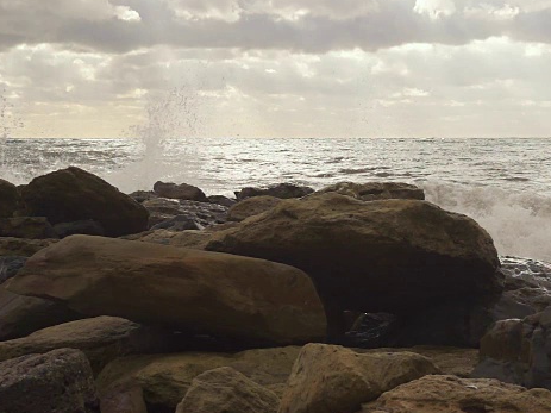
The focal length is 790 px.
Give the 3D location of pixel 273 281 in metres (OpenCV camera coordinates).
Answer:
(-0.02, 0.50, 5.27)

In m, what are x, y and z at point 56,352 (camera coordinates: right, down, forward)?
(-1.07, 0.72, 3.86)

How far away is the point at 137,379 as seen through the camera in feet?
14.6

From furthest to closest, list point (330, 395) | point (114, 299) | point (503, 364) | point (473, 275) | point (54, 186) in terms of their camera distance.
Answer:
point (54, 186) > point (473, 275) > point (114, 299) > point (503, 364) > point (330, 395)

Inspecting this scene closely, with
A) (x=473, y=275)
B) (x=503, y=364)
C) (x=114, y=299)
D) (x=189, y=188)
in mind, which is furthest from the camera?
(x=189, y=188)

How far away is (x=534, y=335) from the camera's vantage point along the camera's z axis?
3.70 m

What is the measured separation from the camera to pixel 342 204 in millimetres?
5882

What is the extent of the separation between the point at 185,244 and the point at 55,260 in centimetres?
146

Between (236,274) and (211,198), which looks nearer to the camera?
(236,274)

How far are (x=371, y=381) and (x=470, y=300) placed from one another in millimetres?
3073

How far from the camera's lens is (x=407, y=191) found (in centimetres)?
1030

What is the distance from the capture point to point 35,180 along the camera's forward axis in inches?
367

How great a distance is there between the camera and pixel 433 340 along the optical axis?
6117 millimetres

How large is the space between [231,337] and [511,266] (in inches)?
226

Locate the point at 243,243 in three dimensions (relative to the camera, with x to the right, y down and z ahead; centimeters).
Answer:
(-23, 27, 575)

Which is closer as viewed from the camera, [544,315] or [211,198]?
[544,315]

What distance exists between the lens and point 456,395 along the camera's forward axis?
3220 millimetres

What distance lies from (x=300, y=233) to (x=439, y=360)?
129 cm

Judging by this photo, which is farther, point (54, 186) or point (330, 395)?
point (54, 186)

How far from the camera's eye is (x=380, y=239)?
5.57 metres

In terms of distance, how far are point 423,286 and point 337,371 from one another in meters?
2.95

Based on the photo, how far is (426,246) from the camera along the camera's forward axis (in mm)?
5691

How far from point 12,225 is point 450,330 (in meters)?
5.01
